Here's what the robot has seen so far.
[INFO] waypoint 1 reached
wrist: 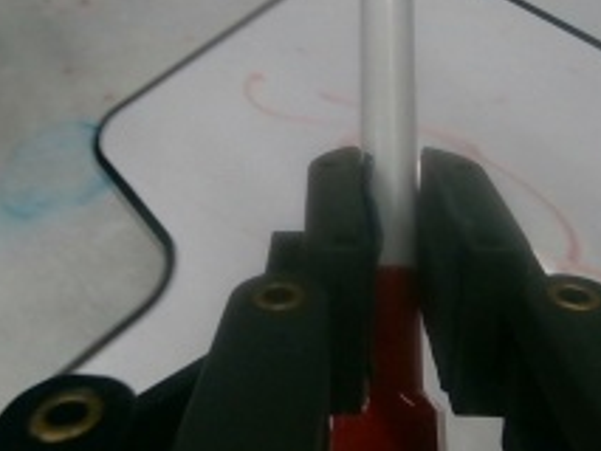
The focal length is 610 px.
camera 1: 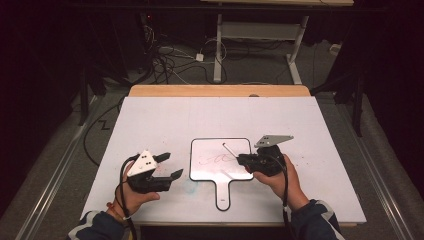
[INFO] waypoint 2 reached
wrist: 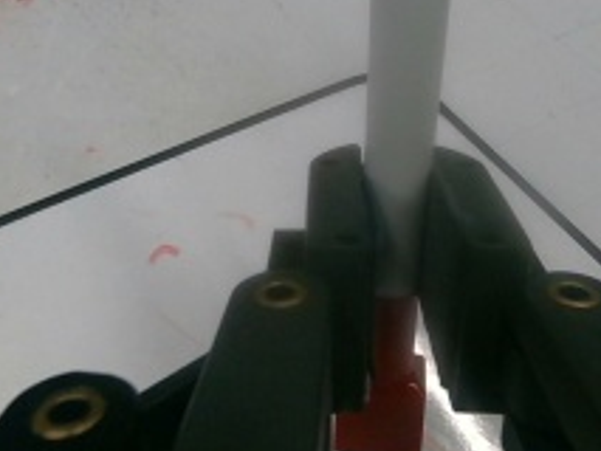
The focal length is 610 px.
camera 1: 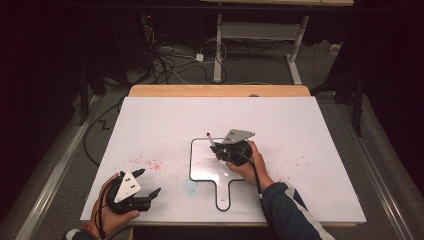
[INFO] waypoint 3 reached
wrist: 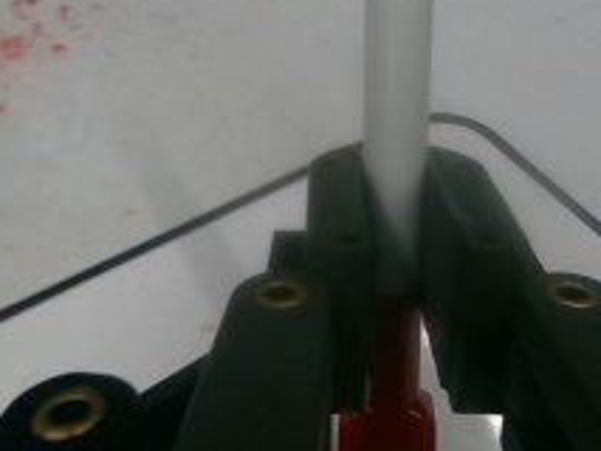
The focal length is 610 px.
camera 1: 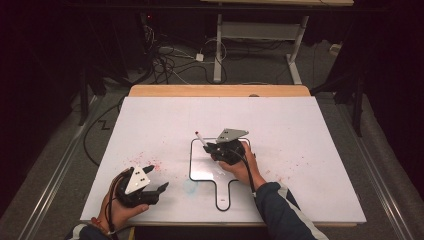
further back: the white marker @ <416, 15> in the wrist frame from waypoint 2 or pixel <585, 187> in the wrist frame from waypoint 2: Pixel <585, 187> in the wrist frame from waypoint 2.
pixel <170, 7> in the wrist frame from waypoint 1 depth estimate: 271 millimeters.
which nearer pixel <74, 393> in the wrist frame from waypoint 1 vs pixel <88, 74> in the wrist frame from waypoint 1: Pixel <74, 393> in the wrist frame from waypoint 1.
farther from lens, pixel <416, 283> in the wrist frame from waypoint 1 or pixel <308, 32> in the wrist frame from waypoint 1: Pixel <308, 32> in the wrist frame from waypoint 1.
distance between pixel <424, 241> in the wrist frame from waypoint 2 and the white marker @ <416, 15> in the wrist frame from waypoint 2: 35 millimeters.
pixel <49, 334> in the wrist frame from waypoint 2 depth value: 143 millimeters.
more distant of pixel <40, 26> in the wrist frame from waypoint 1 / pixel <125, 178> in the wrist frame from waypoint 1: Pixel <40, 26> in the wrist frame from waypoint 1.
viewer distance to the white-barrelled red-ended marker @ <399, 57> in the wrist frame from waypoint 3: 86 millimeters.
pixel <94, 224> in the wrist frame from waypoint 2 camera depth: 160 millimeters.
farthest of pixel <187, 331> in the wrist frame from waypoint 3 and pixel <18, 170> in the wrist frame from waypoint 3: Pixel <18, 170> in the wrist frame from waypoint 3.
